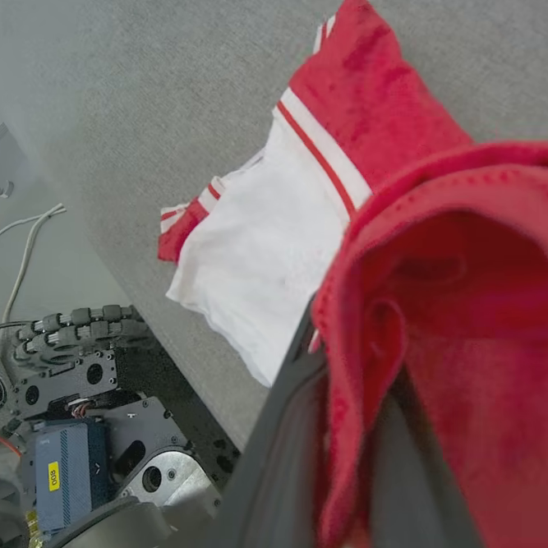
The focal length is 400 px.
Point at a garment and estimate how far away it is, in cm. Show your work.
Position in the image: (251, 238)
Edges: (202, 313), (411, 69)
Span in the image = √((411 − 202)² + (313 − 69)²) = 321 px
Real span ≈ 17.2 cm
Distance from the camera = focal length × real span / span in the image = 400 × 17.2 / 321 = 21.4 cm
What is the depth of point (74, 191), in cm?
28.5
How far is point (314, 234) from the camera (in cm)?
20.7
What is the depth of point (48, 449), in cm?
41.1
